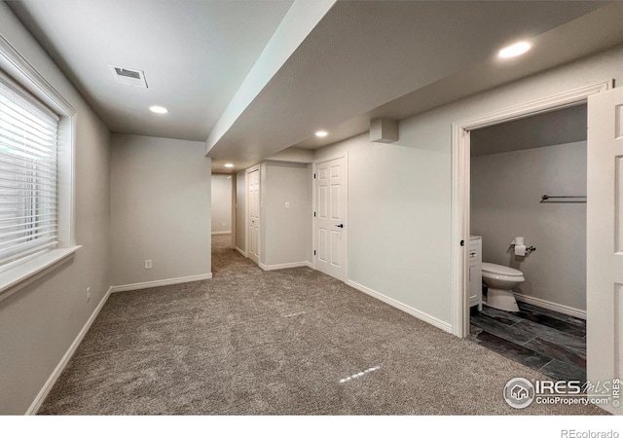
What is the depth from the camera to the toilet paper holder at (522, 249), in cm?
335.4
